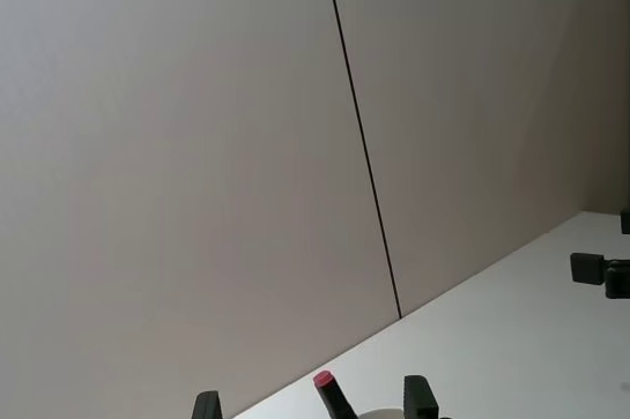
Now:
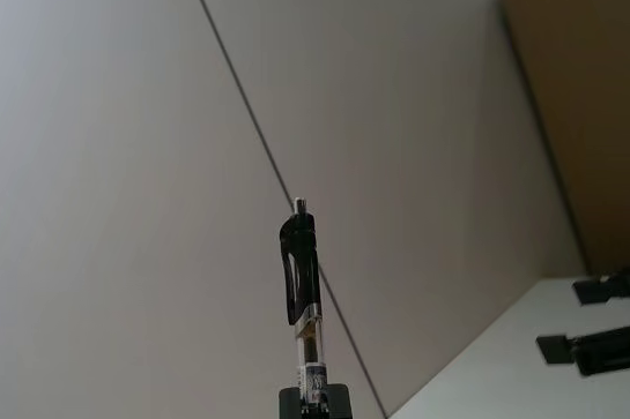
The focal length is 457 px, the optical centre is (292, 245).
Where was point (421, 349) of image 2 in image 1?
[449, 258]
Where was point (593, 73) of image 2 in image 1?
out of view
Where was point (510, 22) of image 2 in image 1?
out of view
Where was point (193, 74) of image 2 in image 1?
out of view
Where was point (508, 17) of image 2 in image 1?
out of view
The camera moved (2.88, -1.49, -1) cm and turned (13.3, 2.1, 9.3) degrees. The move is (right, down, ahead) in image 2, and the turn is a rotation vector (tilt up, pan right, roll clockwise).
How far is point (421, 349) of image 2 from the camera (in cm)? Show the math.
Match in image 1: (449, 258)
Lens distortion: small
With the camera's turn undone = (449, 258) rotated by (-13.3, -2.1, -9.3) degrees = (443, 340)
Shift in x = 443 - 421 = 22 px
Pixels from centre = 443 - 292 = 151 px
Depth = (focal length · move right - pixels from centre · move ahead) / shift = (457 · 2.88 - 151 · (-1)) / 22 = (1316.16 - (-151)) / 22 = 1467.16 / 22 = 66.7 cm
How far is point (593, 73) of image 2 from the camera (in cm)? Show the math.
Match in image 1: out of view, so can't triangulate
Depth by eye ≈ 75.3 cm
